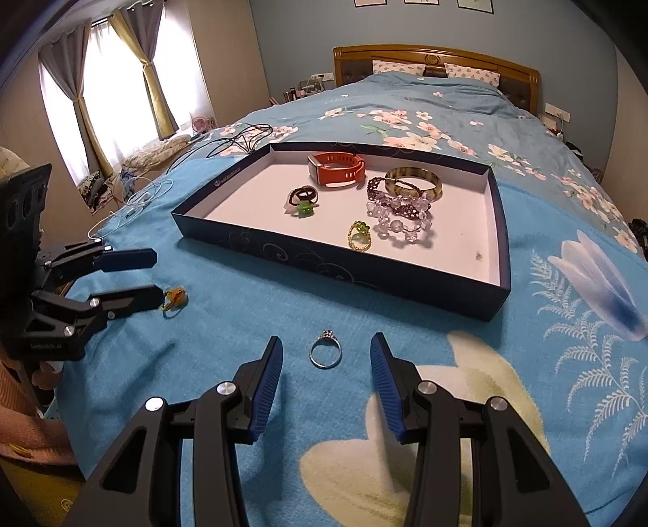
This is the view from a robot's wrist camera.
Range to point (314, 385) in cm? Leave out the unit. 12.4
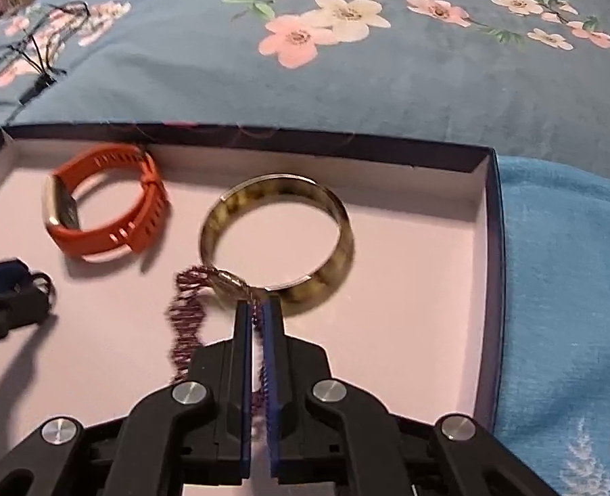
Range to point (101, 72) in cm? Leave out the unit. 40.6
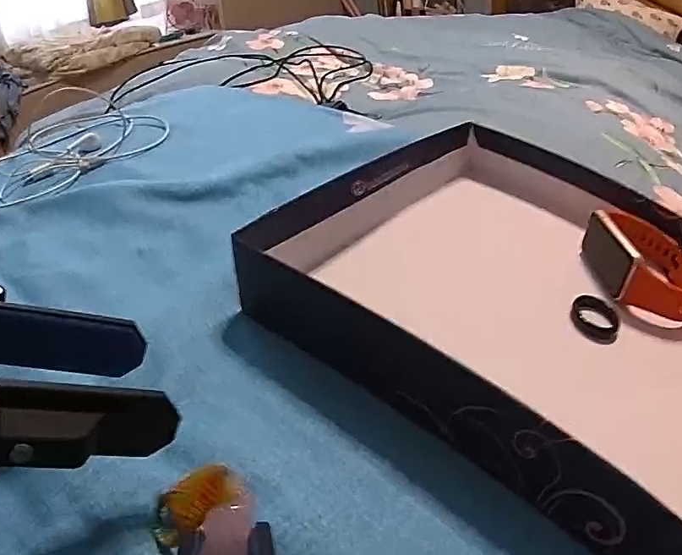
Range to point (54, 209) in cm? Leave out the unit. 26.2
